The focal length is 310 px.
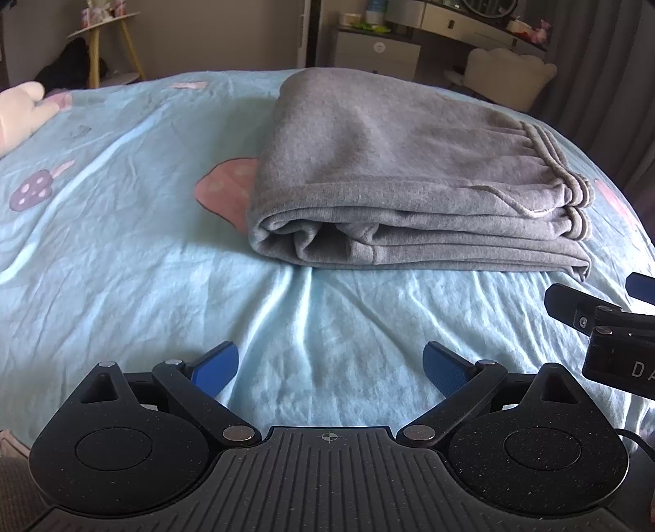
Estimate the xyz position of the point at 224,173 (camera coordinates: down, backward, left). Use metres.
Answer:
(-0.089, -0.260, 0.095)

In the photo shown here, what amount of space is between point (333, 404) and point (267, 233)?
113mm

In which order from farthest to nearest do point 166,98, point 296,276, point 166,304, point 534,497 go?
point 166,98 → point 296,276 → point 166,304 → point 534,497

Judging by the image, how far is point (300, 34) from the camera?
119.0 cm

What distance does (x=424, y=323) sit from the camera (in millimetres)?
184

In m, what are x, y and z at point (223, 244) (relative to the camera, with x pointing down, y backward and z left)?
(-0.019, -0.210, 0.075)

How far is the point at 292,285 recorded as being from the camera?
0.647 ft

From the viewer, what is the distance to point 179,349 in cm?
15.4

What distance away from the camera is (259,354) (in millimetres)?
160

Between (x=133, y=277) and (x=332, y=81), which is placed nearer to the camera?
(x=133, y=277)

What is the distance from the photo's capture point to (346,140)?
23.3cm

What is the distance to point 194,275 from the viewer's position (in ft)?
0.618

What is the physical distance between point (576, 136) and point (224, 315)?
1.705 metres

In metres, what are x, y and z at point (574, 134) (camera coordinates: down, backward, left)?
(-0.688, -1.059, -1.229)

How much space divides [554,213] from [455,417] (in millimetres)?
250

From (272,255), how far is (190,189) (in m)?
0.109

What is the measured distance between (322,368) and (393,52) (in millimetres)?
1469

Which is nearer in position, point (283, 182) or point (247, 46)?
point (283, 182)

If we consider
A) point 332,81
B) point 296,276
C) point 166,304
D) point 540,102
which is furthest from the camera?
point 540,102

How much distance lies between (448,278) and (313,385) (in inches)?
4.80

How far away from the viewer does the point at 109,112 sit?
1.208 feet

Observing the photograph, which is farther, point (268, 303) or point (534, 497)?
point (268, 303)

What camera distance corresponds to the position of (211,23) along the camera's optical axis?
4.019 ft
